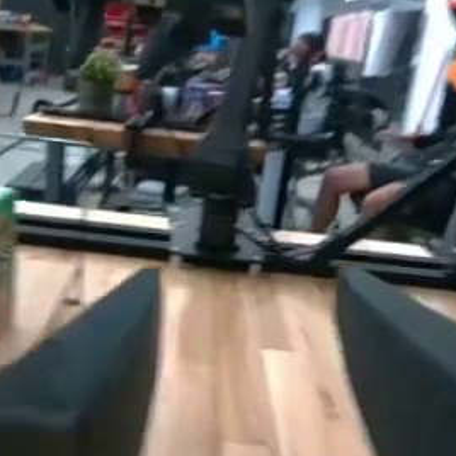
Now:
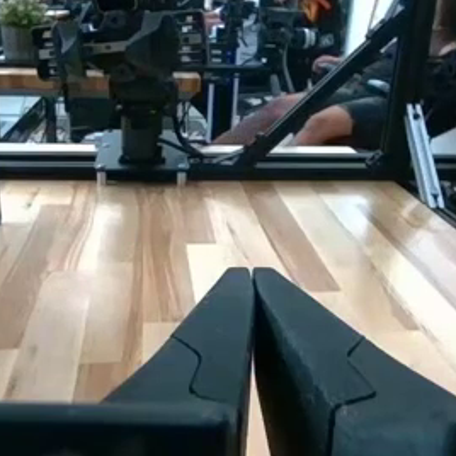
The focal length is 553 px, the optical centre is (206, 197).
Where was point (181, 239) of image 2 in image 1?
[256, 342]
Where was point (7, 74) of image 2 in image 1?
[79, 125]
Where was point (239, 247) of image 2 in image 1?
[315, 359]
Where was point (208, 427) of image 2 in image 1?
on the gripper
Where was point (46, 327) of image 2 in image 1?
hidden
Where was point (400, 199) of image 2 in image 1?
out of view
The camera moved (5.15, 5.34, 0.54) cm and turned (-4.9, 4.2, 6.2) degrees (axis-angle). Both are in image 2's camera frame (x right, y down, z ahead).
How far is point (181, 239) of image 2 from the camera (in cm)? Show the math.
Match in image 1: (256, 342)
Lens distortion: small
Without the rotation = (256, 342) rotated by (4.9, -4.2, -6.2) degrees = (227, 288)
Shift in y = 288 − 239 = 49 px
Pixels from centre = 288 − 197 = 91 px
Depth = (focal length × move down − pixels from centre × move ahead) ÷ shift = (553 × 5.34 − 91 × 0.54) ÷ 49 = (2953.02 − 49.14) ÷ 49 = 2903.88 ÷ 49 = 59.3 cm
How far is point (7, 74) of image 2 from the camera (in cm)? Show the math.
Match in image 1: (79, 125)
Lens distortion: small
Without the rotation = (79, 125) rotated by (4.9, -4.2, -6.2) degrees = (23, 91)
Shift in y = 91 − 74 = 17 px
Pixels from centre = 91 − 197 = -106 px
Depth = (focal length × move down − pixels from centre × move ahead) ÷ shift = (553 × 5.34 − (-106) × 0.54) ÷ 17 = (2953.02 − (-57.24)) ÷ 17 = 3010.26 ÷ 17 = 177.1 cm
